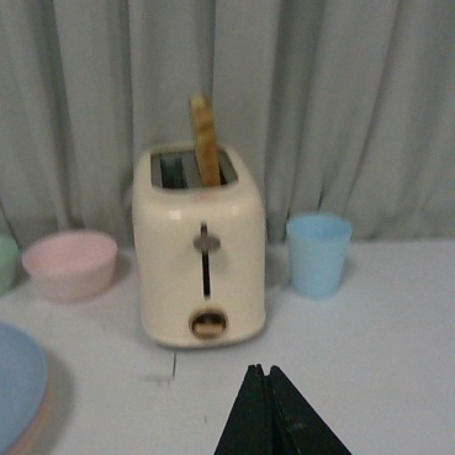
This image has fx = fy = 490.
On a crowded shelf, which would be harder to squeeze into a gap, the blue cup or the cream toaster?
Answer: the cream toaster
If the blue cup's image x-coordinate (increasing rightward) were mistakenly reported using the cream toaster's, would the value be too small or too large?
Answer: too small
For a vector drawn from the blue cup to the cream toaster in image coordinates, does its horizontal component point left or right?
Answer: left
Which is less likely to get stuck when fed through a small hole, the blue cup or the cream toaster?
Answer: the blue cup
